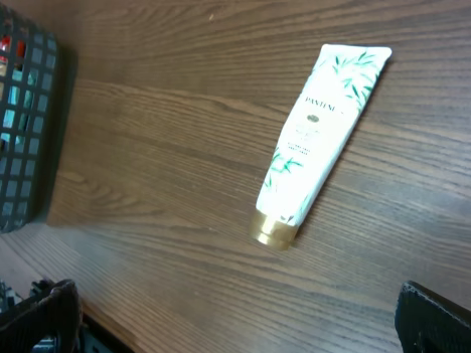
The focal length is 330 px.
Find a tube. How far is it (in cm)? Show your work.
Position in the image: (341, 81)
Edge pixels: (260, 242), (358, 46)
Apparent size = sqrt((358 - 260)^2 + (242 - 46)^2) = 219 px
Physical size: about 21.5 cm
Distance = focal length * physical size / apparent size = 330 * 21.5 / 219 = 32.4 cm
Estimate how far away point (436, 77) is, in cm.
29.2
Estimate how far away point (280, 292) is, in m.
0.352
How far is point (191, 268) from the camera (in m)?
0.416
